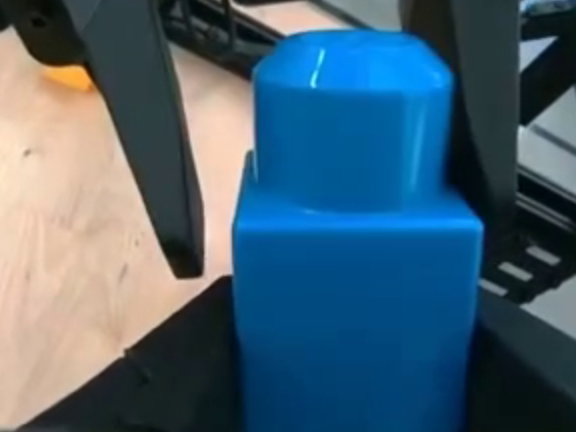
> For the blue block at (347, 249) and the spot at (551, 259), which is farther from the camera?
Checking the blue block at (347, 249) against the spot at (551, 259), the farther from the camera turns out to be the spot at (551, 259).
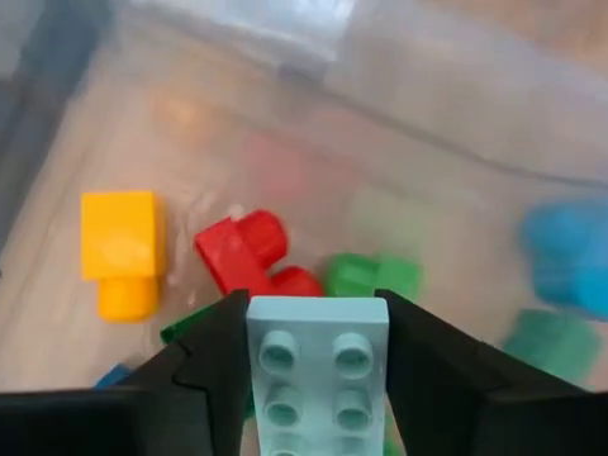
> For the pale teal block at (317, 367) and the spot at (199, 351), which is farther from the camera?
Checking the pale teal block at (317, 367) against the spot at (199, 351), the farther from the camera turns out to be the pale teal block at (317, 367).
